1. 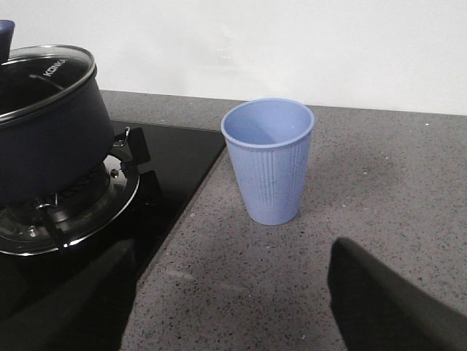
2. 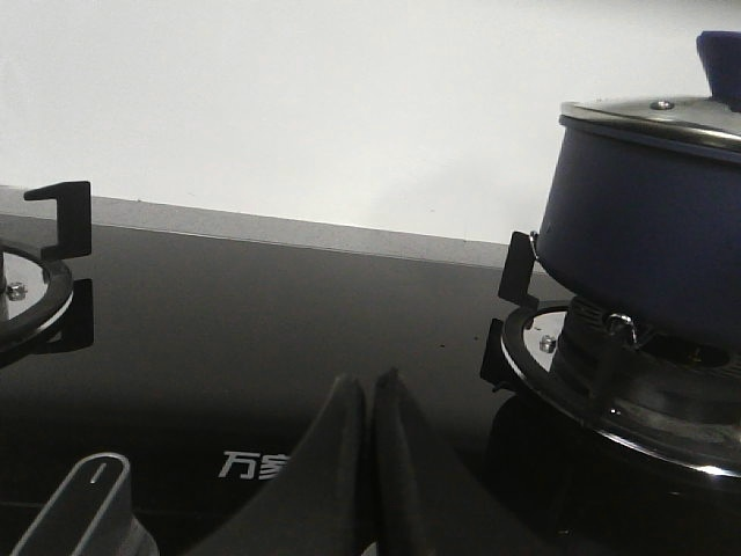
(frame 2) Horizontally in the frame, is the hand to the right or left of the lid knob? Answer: left
